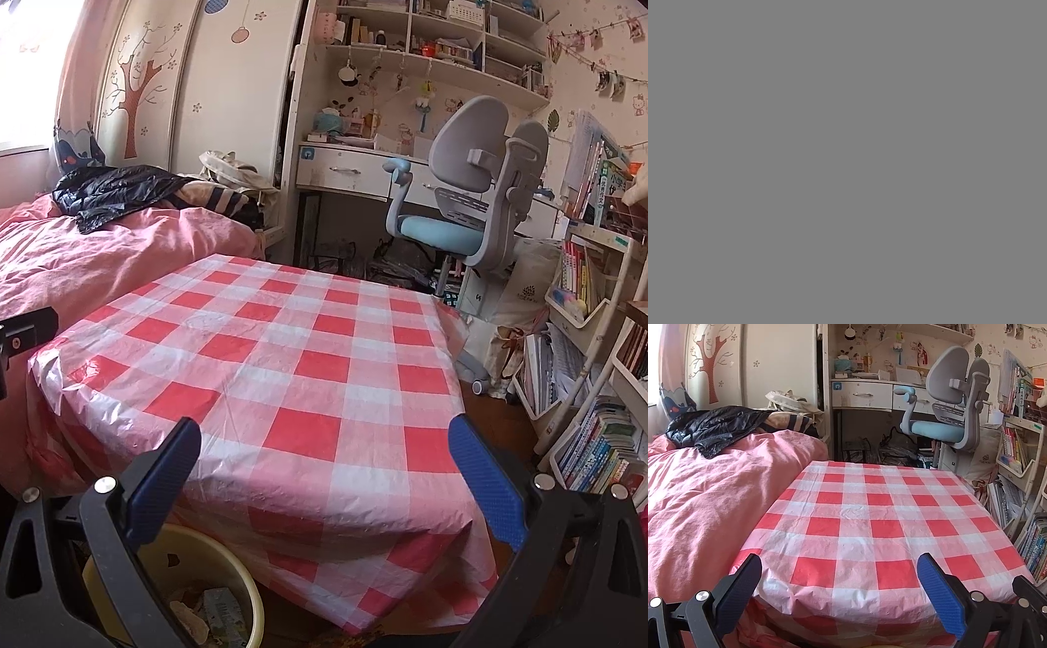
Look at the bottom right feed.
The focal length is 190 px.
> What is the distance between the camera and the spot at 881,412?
roughly 172.5 centimetres
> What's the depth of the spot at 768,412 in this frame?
roughly 83.0 centimetres
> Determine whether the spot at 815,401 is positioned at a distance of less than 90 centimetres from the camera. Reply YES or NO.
NO
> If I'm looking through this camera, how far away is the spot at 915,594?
roughly 20.4 centimetres
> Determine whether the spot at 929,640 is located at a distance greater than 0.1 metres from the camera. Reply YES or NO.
YES
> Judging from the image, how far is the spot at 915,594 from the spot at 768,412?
roughly 92.0 centimetres
